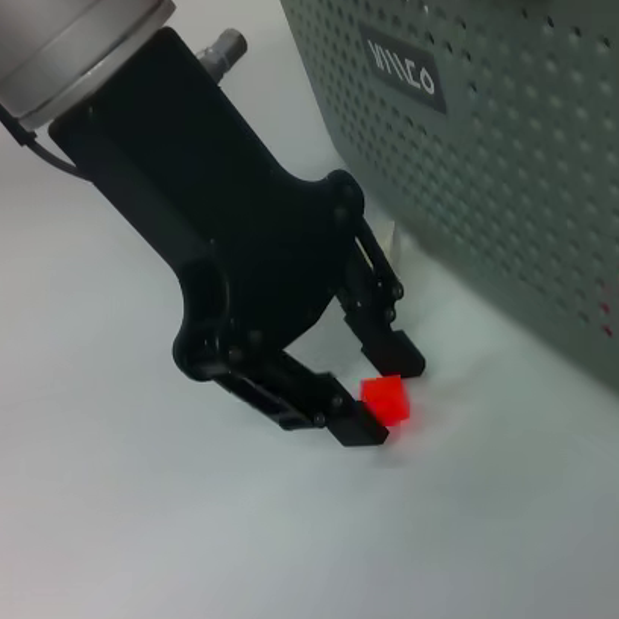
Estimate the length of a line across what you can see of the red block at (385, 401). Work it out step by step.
Physical size ≈ 2.0 cm
Edge pixels: (377, 378), (394, 427)
Size in pixels = √((394 − 377)² + (427 − 378)²) = 52 px
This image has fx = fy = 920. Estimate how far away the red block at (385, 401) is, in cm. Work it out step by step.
Distance from the camera = focal length × physical size ÷ size in pixels = 920 × 2.0 ÷ 52 = 35.4 cm
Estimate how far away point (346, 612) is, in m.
0.298
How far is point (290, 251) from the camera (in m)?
0.283
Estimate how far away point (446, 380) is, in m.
0.358
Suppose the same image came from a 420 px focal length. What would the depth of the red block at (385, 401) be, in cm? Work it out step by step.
Distance from the camera = focal length × physical size ÷ size in pixels = 420 × 2.0 ÷ 52 = 16.2 cm
